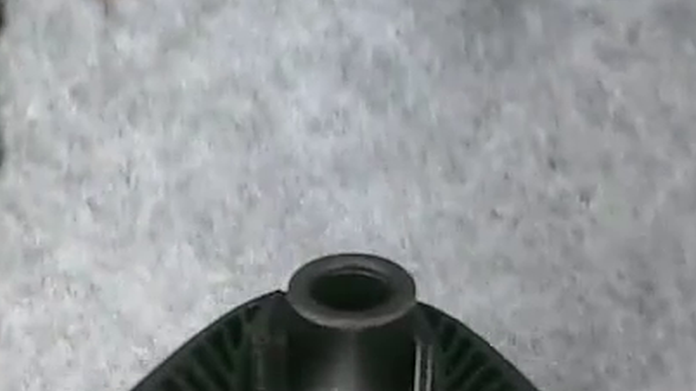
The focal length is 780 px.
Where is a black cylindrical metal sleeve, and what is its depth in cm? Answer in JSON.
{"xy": [369, 333], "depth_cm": 11.4}
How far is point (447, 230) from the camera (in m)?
0.211
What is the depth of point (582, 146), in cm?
20.2
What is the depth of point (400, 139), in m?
0.203
